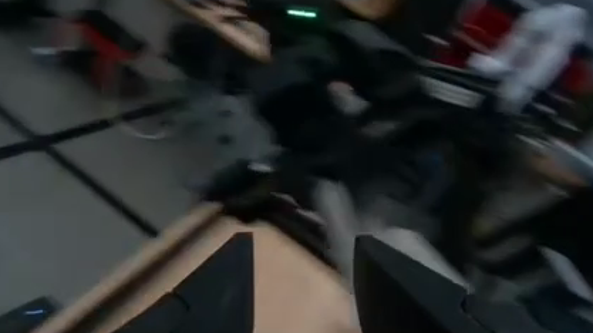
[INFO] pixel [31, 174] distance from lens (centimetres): 182.0
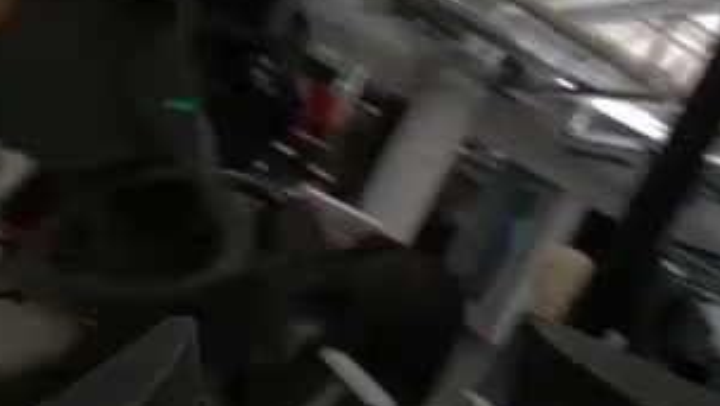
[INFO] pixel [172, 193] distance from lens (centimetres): 23.9
